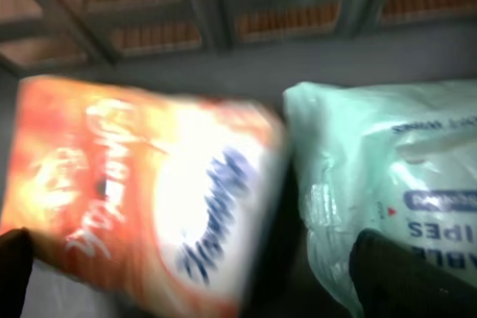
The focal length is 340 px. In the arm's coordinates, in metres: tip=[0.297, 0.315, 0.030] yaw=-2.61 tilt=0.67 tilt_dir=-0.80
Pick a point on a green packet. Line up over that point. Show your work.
Green packet: pixel (408, 152)
Going straight down, the gripper lands at: (186, 250)
Offset right in the image ≈ 0.053 m
Offset up in the image ≈ 0.026 m
Image right, in the arm's axes = (cos(yaw), sin(yaw)) = (cos(-2.61), sin(-2.61)) = (-0.862, -0.507)
Image up, in the arm's axes = (-sin(yaw), cos(yaw)) = (0.507, -0.862)
Move = offset right × image right + offset up × image up = 0.053 × (-0.862, -0.507) + 0.026 × (0.507, -0.862) = (-0.033, -0.049) m
New position = tip + move = (0.297, 0.315) + (-0.033, -0.049) = (0.264, 0.266) m
Length of the move = √((-0.033)² + (-0.049)²) = 0.059 m
Lined up already (within 0.02 m)? 0.059 ≥ 0.02, so no
